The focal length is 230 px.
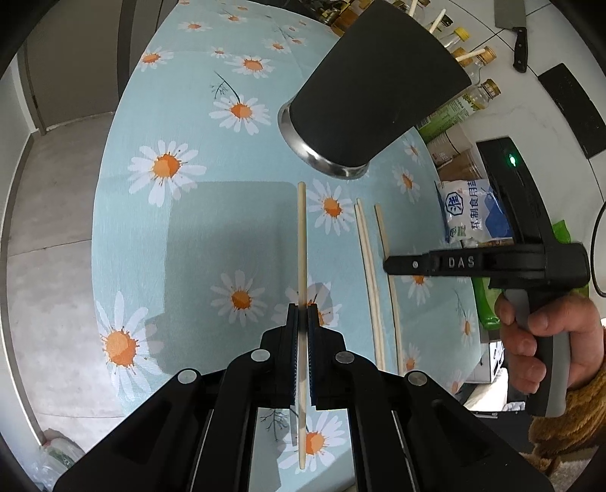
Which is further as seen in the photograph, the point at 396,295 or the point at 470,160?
the point at 470,160

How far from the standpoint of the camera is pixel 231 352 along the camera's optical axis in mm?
139

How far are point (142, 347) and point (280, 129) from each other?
223 millimetres

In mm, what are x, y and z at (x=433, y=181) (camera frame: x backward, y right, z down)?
(-347, 222, -124)

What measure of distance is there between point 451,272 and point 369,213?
12.4cm

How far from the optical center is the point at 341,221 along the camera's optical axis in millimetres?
214

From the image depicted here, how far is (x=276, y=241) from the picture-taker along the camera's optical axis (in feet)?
0.582

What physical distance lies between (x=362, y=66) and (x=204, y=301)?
0.200m

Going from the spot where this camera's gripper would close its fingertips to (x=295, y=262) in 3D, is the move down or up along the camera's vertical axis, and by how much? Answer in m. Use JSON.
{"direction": "up", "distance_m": 0.028}

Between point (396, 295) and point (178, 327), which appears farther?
point (396, 295)

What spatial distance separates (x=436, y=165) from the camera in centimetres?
36.3

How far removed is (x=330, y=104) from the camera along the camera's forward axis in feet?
0.548

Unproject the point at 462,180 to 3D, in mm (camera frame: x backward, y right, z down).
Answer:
(-307, 259, -119)

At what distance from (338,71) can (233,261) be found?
0.551 ft

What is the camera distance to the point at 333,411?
0.159 m

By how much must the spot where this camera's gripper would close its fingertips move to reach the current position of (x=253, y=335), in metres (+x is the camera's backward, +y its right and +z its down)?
(-0.019, -0.035, 0.021)

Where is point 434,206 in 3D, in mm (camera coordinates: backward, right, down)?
(-322, 205, -75)

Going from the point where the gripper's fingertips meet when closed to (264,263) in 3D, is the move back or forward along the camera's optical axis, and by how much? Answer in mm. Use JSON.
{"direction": "forward", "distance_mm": 38}

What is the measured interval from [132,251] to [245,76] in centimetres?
23.1

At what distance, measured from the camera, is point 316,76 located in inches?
6.41

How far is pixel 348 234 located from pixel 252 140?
12.5cm

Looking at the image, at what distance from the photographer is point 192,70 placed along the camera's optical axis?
180 mm

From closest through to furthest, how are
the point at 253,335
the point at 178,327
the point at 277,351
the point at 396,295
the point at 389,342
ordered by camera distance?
the point at 277,351, the point at 178,327, the point at 253,335, the point at 389,342, the point at 396,295

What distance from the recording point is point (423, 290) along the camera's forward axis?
9.85 inches

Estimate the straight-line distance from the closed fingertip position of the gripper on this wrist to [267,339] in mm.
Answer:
41

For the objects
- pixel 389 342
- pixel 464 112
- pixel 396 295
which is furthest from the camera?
pixel 464 112

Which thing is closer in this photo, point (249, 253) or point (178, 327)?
point (178, 327)
